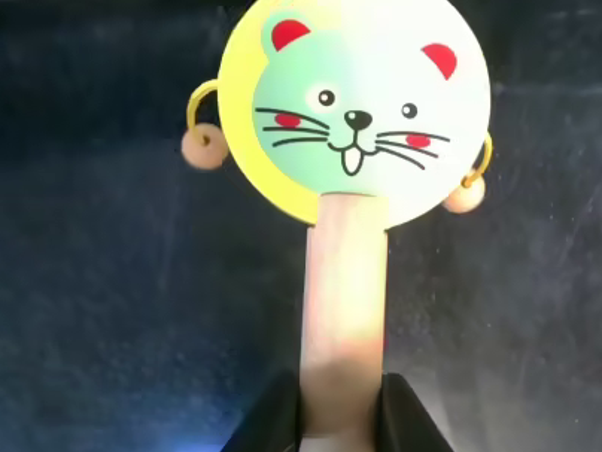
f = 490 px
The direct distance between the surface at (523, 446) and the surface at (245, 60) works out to 213 millimetres.
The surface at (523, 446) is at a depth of 216 millimetres.
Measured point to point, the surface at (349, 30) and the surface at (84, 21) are 196 millimetres apart.
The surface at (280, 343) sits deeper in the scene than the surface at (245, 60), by 124 millimetres.
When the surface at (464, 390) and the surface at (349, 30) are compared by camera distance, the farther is the surface at (464, 390).
